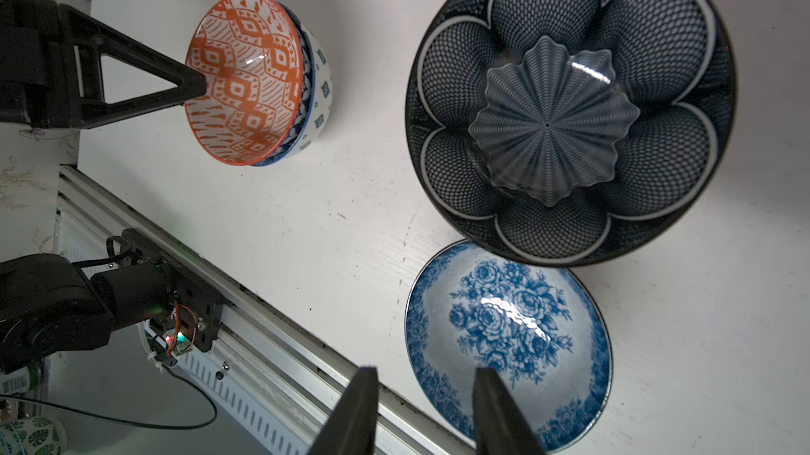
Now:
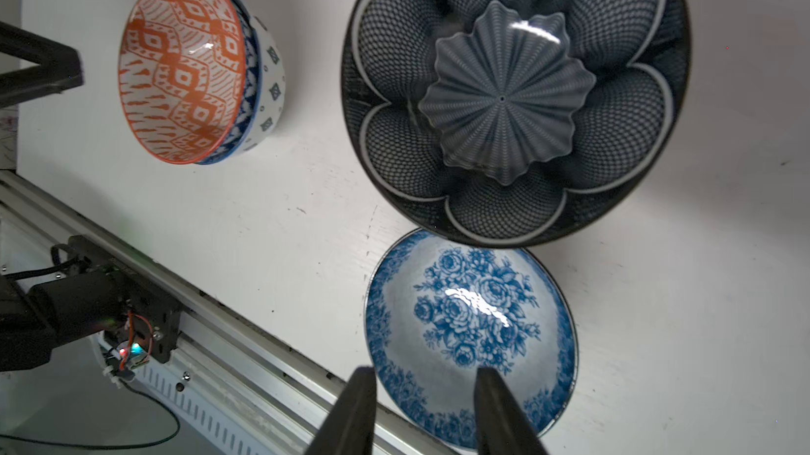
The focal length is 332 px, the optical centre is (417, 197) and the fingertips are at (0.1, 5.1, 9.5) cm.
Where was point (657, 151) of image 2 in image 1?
[701, 187]
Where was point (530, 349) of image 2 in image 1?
[562, 360]
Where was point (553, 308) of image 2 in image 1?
[587, 323]
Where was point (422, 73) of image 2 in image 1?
[474, 100]
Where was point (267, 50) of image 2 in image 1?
[317, 52]
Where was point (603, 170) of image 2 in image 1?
[647, 199]
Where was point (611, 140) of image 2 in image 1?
[655, 172]
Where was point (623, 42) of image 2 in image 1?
[669, 81]
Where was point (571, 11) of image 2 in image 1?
[619, 49]
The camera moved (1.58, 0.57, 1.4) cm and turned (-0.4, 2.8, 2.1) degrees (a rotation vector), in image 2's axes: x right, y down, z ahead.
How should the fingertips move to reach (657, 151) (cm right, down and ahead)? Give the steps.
Same point in image 1: (701, 187)
Lens distortion: small
Corrected for the turn = (701, 187) rotated by (0.4, -2.8, -2.1) degrees = (674, 175)
Disparity in y = 175 − 151 = 24 px
Pixels from centre = 175 − 197 = -22 px
Depth = (focal length × move down − pixels from centre × move ahead) / disparity = (332 × 0.57 − (-22) × 1.4) / 24 = (189.24 − (-30.8)) / 24 = 220.04 / 24 = 9.2 cm
Right of the camera = (x − centre x) × depth / focal length = (657 − 417) × 9.2 / 332 = 6.7 cm
Down from the camera = (y − centre y) × depth / focal length = (151 − 197) × 9.2 / 332 = -1.3 cm
From the fingertips = (right, down, depth) − fingertips = (6.7, -1.3, 9.2) − (0.1, 5.1, 9.5) = (6.6, -6.4, -0.3) cm
Between the fingers? no
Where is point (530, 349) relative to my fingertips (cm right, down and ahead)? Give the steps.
Same point in image 1: (562, 360)
Lens distortion: small
Corrected for the turn = (562, 360) rotated by (0.4, -2.8, -2.1) degrees = (548, 349)
Disparity in x = 548 − 530 = 18 px
Pixels from centre = 548 − 417 = 131 px
Depth = (focal length × move right − pixels from centre × move ahead) / disparity = (332 × 1.58 − 131 × 1.4) / 18 = (524.56 − 183.4) / 18 = 341.16 / 18 = 19.0 cm
Right of the camera ≈ 6.5 cm
Down from the camera ≈ 8.1 cm
From the fingertips = (right, down, depth) − fingertips = (6.5, 8.1, 19.0) − (0.1, 5.1, 9.5) = (6.4, 3.0, 9.5) cm
Between the fingers? no
